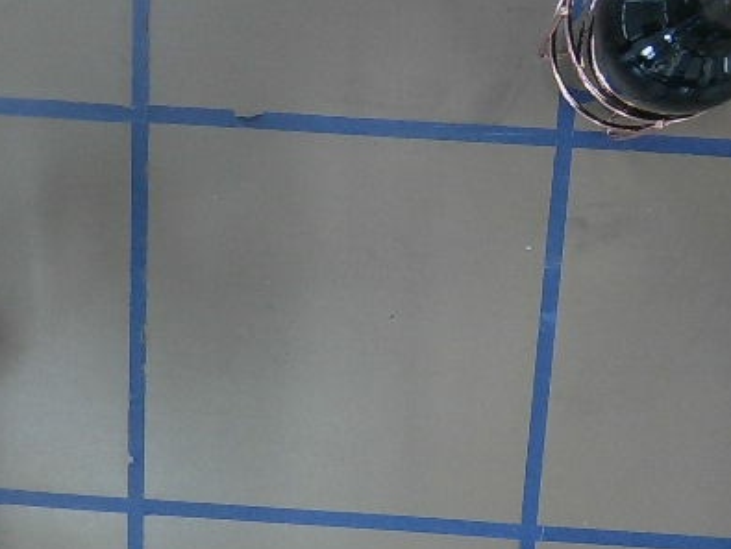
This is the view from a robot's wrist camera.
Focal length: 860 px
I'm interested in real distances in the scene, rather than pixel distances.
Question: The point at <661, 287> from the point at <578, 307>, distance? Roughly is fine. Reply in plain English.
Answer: About 5 cm.

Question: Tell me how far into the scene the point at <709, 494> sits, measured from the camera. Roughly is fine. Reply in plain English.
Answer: About 50 cm.

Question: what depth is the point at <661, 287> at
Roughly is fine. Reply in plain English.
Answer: 49 cm, roughly.

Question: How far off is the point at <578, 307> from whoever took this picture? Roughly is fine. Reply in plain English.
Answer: Approximately 50 cm.

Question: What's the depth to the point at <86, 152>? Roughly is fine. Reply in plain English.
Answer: I'd estimate 52 cm.

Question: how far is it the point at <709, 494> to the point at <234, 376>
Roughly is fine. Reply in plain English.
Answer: About 30 cm.

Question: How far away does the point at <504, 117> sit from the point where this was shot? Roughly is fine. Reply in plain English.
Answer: About 49 cm.

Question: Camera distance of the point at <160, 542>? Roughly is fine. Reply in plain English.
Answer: That's 54 cm.

